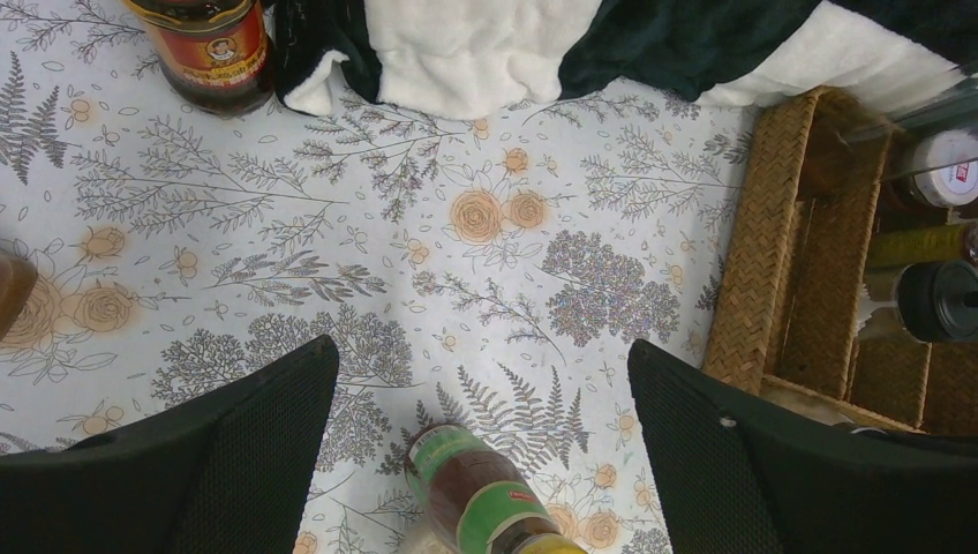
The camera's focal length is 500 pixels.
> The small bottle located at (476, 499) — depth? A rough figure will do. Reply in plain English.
I'd say 216 mm.
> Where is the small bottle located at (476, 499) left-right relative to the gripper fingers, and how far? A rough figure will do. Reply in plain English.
Estimate: 4 mm left.
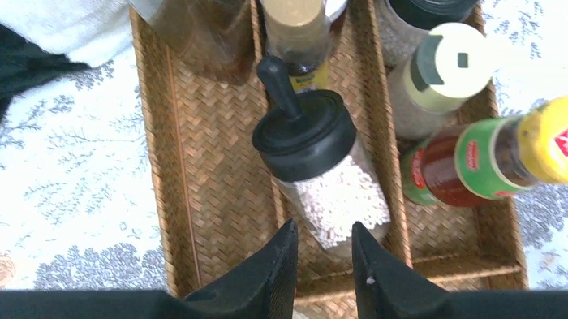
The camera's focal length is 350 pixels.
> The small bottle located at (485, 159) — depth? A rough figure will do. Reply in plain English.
I'd say 160 mm.
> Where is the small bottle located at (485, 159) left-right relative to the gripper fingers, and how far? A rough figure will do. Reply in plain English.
Estimate: 73 mm right.
